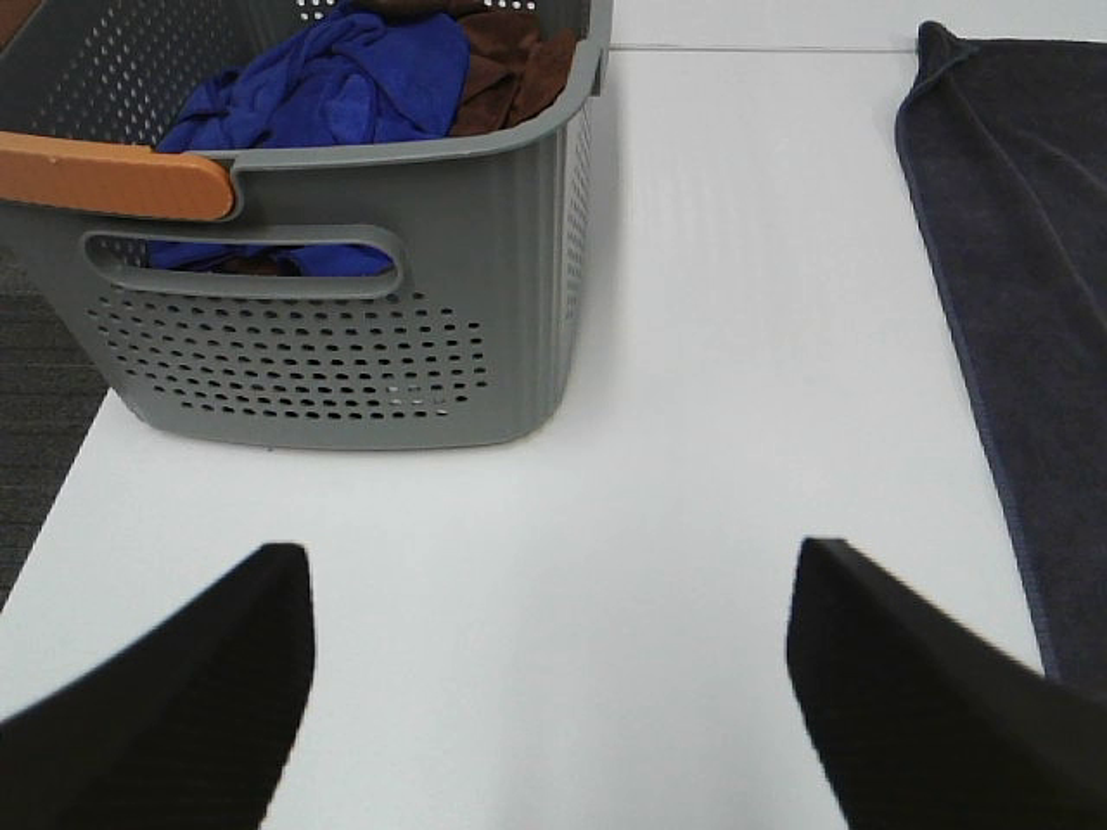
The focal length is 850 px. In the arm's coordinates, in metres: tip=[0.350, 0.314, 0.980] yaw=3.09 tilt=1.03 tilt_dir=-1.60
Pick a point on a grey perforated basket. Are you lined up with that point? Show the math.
Grey perforated basket: pixel (346, 329)
Spot straight below the gripper: below the picture
Error right in the picture ≈ -0.087 m
Error up in the picture ≈ 0.187 m
Picture right, in the arm's axes = (cos(yaw), sin(yaw)) = (cos(3.09), sin(3.09)) = (-0.999, 0.052)
Picture up, in the arm's axes = (-sin(yaw), cos(yaw)) = (-0.052, -0.999)
Move = error right * picture right + error up * picture up = -0.087 * (-0.999, 0.052) + 0.187 * (-0.052, -0.999) = (0.077, -0.191) m
Goal = tip + move = (0.350, 0.314) + (0.077, -0.191) = (0.427, 0.123) m
Length of the move = sqrt(0.077^2 + (-0.191)^2) = 0.206 m
Lined up (within 0.02 m)? 0.206 >= 0.02, so no
